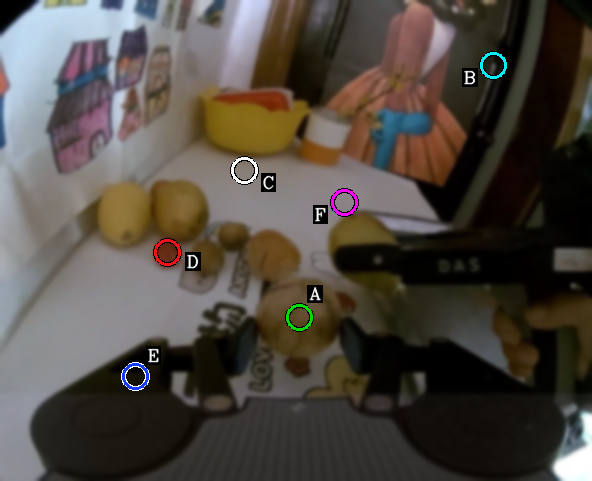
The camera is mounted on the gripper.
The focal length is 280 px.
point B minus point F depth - 24 cm
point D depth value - 22 cm
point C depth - 41 cm
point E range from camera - 6 cm
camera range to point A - 14 cm
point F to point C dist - 17 cm
